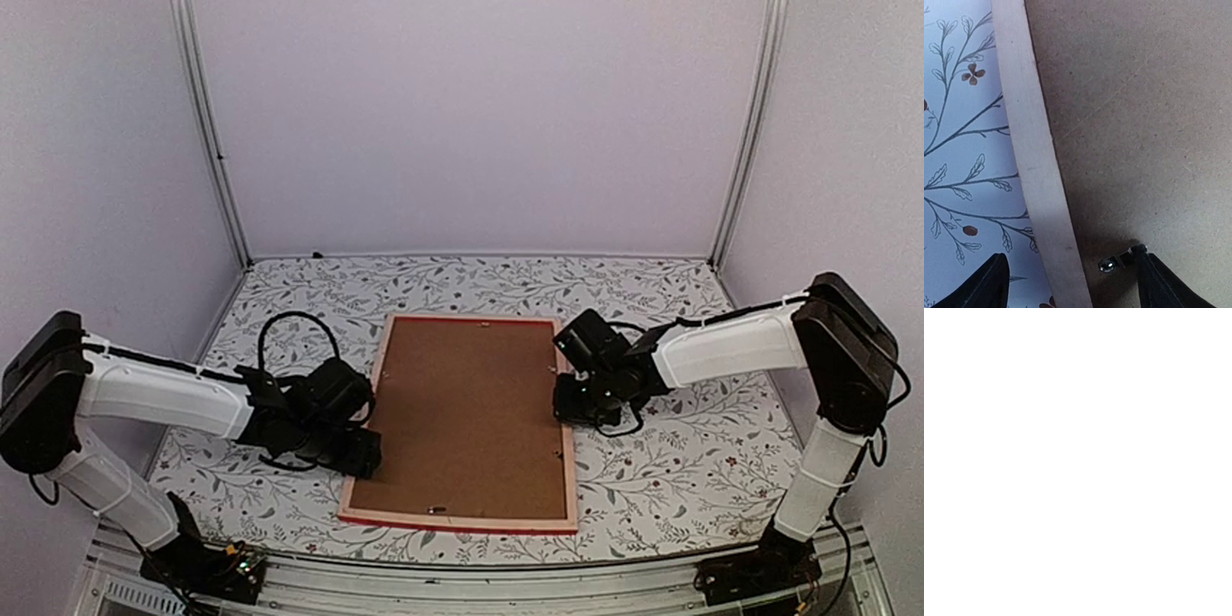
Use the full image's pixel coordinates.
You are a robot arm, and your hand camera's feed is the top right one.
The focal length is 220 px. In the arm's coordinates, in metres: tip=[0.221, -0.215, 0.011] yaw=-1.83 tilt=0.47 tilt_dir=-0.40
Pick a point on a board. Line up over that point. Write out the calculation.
Board: pixel (1159, 117)
Where the gripper would land: (1073, 266)
Gap right in the image ≈ 0.045 m
Gap up in the image ≈ 0.070 m
Image right, in the arm's axes = (cos(yaw), sin(yaw)) = (cos(-1.83), sin(-1.83)) = (-0.256, -0.967)
Image up, in the arm's axes = (-sin(yaw), cos(yaw)) = (0.967, -0.256)
Move = gap right * image right + gap up * image up = 0.045 * (-0.256, -0.967) + 0.070 * (0.967, -0.256) = (0.056, -0.061) m
New position = tip + move = (0.221, -0.215) + (0.056, -0.061) = (0.277, -0.276) m
Distance to move = sqrt(0.056^2 + (-0.061)^2) = 0.083 m
Lined up before the move (within 0.02 m)? 0.083 >= 0.02, so no
